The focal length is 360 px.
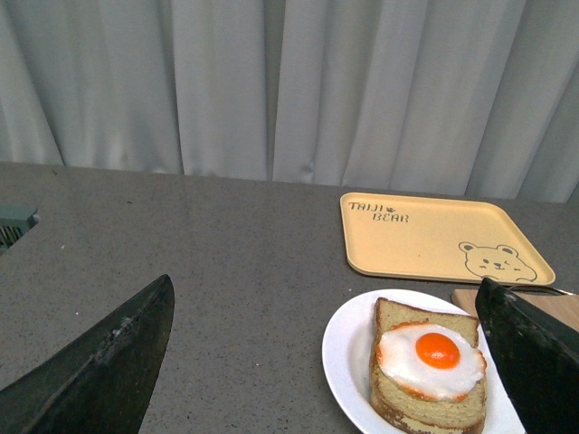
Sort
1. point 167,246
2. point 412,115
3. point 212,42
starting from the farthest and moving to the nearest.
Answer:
1. point 412,115
2. point 212,42
3. point 167,246

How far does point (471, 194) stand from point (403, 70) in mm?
322

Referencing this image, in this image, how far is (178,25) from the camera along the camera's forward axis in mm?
590

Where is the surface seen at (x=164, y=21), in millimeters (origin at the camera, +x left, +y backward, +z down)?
(210, -602, -339)

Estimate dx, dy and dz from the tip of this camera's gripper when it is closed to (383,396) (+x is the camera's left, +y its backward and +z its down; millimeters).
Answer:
(-73, -218, 137)

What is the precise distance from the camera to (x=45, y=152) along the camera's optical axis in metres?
0.740

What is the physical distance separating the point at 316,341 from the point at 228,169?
438 mm

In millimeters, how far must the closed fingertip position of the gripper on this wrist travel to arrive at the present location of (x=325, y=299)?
386

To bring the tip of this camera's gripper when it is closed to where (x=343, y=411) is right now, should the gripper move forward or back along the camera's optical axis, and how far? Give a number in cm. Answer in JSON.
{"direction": "forward", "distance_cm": 24.7}

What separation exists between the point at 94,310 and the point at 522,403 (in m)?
0.467

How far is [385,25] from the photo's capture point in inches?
22.37

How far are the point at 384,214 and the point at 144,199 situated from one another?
1.455 ft

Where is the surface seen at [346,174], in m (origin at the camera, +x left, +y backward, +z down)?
(-0.116, -0.737, -0.097)

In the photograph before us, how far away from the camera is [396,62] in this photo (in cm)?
60.0

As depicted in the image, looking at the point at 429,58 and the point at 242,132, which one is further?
the point at 242,132

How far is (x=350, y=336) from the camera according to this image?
0.399 metres

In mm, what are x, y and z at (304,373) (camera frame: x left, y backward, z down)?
(-16, -381, 160)

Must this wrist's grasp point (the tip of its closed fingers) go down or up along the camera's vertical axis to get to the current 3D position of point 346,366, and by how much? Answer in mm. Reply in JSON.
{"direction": "down", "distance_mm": 128}

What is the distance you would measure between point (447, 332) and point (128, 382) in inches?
13.68

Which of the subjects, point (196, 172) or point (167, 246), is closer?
point (167, 246)

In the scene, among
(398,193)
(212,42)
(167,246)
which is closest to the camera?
(167,246)

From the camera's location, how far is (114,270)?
502 mm

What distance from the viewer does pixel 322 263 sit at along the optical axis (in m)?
0.539

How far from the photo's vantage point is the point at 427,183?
0.748 m

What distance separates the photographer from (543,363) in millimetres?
75

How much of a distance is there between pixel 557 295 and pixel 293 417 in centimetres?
41.9

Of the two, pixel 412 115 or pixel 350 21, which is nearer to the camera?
pixel 350 21
